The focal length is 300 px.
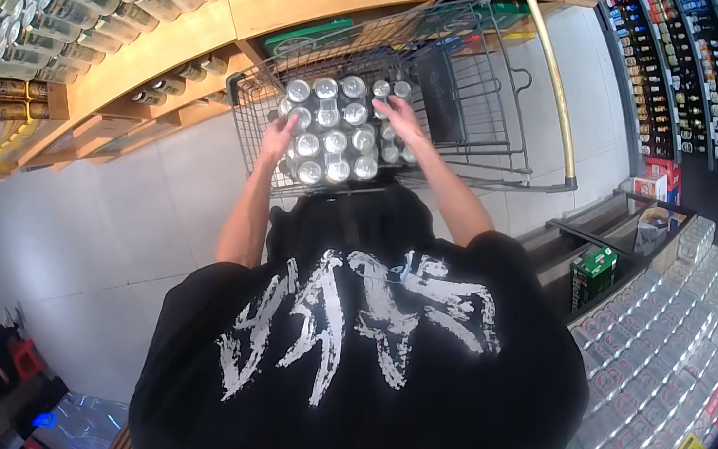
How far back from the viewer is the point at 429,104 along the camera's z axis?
0.817 metres

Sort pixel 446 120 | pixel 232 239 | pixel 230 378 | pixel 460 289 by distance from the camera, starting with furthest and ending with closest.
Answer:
pixel 446 120 > pixel 232 239 > pixel 460 289 > pixel 230 378

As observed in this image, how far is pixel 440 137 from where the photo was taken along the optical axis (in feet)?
2.662

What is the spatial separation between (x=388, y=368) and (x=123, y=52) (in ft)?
2.935

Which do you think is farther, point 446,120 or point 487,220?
point 446,120

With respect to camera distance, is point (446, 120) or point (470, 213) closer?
point (470, 213)

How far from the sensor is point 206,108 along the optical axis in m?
1.152

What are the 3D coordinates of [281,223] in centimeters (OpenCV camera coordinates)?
(-15.7, 0.0, 59.8)

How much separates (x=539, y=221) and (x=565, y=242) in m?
0.223

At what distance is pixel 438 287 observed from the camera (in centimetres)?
35.2

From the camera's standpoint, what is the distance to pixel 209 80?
33.50 inches

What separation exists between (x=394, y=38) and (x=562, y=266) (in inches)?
46.13

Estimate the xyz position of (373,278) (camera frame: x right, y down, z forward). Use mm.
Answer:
(19, 67, 370)

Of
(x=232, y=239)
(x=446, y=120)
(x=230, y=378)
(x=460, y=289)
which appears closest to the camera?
(x=230, y=378)

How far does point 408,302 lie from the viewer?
0.337 metres

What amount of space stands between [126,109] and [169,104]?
17.5 cm

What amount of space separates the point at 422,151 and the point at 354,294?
323mm

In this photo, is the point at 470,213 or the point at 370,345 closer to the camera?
the point at 370,345

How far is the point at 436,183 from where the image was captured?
1.676 feet

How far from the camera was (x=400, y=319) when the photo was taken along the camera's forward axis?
0.306m

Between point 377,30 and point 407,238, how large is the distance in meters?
0.527

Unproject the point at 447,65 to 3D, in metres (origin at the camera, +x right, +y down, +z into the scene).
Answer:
(0.249, -0.418, 0.696)

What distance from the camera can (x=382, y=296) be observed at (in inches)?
13.56
